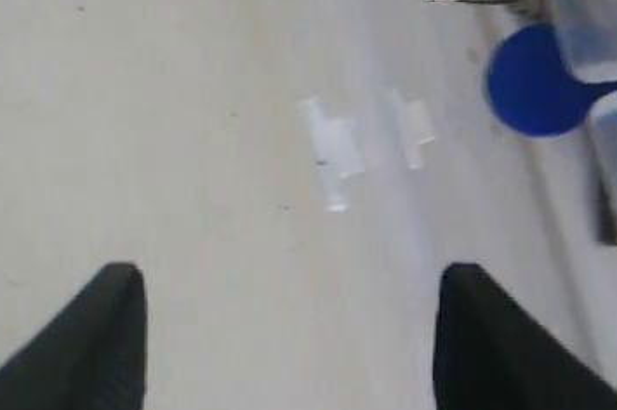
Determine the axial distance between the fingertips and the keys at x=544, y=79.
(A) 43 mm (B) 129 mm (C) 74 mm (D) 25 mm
B
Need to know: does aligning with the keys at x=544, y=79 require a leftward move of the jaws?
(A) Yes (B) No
B
